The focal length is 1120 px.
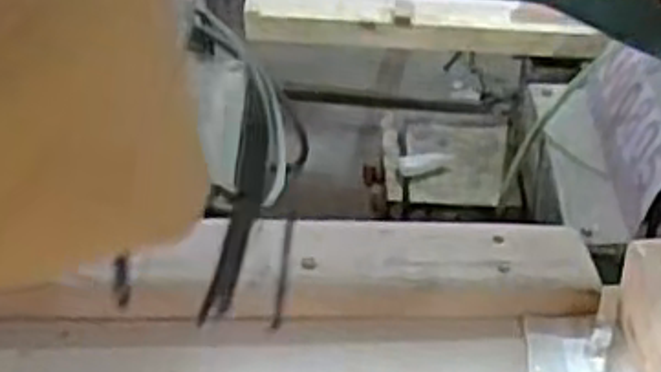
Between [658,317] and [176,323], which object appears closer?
[658,317]

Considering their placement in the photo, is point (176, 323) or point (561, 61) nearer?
point (176, 323)

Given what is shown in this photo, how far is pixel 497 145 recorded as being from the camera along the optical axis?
1.425 m

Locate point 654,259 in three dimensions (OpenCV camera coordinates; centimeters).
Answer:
(22.2, 5.0, 75.4)

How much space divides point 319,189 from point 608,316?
1.716 m

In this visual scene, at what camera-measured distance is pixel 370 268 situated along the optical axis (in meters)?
0.820

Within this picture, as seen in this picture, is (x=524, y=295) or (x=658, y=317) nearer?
(x=658, y=317)

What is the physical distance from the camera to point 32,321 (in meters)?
0.806

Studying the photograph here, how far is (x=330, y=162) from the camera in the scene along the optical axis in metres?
2.521

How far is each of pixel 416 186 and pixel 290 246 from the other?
571mm

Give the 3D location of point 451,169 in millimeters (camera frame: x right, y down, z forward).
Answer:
(151, -21, 1399)

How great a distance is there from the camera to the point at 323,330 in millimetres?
797

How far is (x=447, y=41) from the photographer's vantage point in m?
1.491

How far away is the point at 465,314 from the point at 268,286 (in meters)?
0.145

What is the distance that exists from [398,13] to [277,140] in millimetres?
236

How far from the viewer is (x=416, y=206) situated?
4.485 feet

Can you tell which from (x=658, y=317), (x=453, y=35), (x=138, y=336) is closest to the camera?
(x=658, y=317)

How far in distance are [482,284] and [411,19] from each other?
72.3 centimetres

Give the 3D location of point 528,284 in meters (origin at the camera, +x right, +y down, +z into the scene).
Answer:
(0.145, 0.072, 0.811)

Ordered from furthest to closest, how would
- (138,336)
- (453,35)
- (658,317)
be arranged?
1. (453,35)
2. (138,336)
3. (658,317)

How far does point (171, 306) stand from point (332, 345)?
0.394 ft

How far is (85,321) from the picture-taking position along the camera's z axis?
31.93 inches

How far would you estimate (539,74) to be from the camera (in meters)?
1.545
